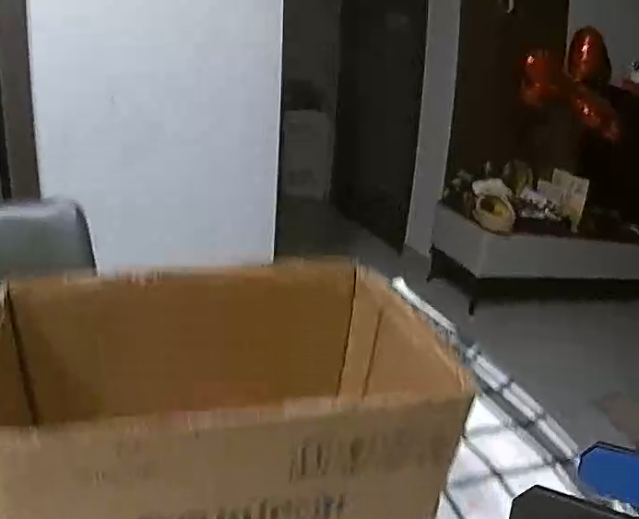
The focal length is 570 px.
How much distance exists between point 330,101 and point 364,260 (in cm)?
129.5

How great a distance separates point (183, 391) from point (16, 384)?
0.386ft

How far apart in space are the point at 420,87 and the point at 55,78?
1972 millimetres

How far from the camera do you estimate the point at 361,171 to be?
11.122 feet

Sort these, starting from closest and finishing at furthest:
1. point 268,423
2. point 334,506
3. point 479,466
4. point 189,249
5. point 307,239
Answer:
point 268,423, point 334,506, point 479,466, point 189,249, point 307,239

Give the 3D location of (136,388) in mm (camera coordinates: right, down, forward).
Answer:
(-122, 85, 358)

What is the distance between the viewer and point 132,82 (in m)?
1.243

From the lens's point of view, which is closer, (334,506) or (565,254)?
(334,506)

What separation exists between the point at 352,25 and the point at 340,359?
325.5 centimetres

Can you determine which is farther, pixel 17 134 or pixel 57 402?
pixel 17 134

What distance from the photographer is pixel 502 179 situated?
8.586 ft

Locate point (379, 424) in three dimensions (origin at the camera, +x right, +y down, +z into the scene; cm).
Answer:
(2.8, 7.1, 24.2)

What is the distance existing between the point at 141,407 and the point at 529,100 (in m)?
2.562

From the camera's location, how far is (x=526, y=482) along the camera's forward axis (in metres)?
0.420

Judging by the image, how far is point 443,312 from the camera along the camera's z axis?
241.8cm

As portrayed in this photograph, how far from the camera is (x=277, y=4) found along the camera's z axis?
130.7cm

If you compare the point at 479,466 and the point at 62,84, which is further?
the point at 62,84

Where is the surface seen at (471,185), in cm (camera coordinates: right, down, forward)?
(67.5, -34.6, 244.8)

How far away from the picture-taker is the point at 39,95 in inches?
45.73

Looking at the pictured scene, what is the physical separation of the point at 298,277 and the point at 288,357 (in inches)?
2.41

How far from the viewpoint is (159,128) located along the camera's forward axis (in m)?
1.310

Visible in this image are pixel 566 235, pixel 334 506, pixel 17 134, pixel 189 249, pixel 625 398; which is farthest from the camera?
pixel 566 235

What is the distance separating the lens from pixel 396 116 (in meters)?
2.989
